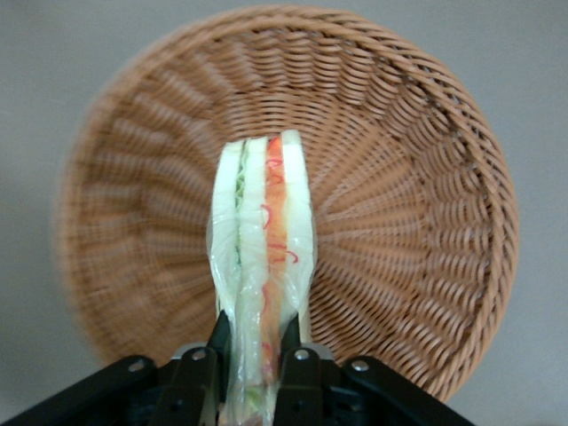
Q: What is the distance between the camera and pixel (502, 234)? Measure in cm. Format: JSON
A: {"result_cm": 20.2}
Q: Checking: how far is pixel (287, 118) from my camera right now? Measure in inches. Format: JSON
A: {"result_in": 9.8}
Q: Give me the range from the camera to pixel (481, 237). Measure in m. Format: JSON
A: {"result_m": 0.214}
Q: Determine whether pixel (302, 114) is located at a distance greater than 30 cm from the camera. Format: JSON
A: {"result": false}
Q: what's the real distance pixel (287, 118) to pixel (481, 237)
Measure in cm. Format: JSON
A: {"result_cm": 15.1}
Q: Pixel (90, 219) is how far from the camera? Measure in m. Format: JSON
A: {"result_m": 0.239}
